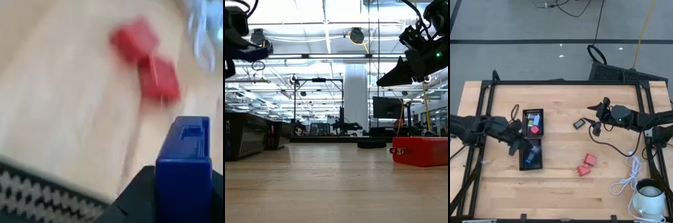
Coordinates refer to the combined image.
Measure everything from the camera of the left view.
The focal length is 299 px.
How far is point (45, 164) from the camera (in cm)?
25.3
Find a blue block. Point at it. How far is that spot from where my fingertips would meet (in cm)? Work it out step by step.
Where the fingertips would meet: pixel (176, 177), depth: about 11.0 cm
Blue block: pixel (183, 190), depth: about 8.3 cm
Ahead = object depth - fingertip depth = 8.3 - 11.0 = -2.7 cm
Right of the fingertips: about 0.0 cm
Down from the fingertips: about -0.1 cm
Distance = sqrt(ahead^2 + right^2 + down^2) = sqrt((-2.7)^2 + 0.0^2 + (-0.1)^2) = 2.7 cm
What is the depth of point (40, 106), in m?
0.27
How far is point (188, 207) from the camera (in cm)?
8.3
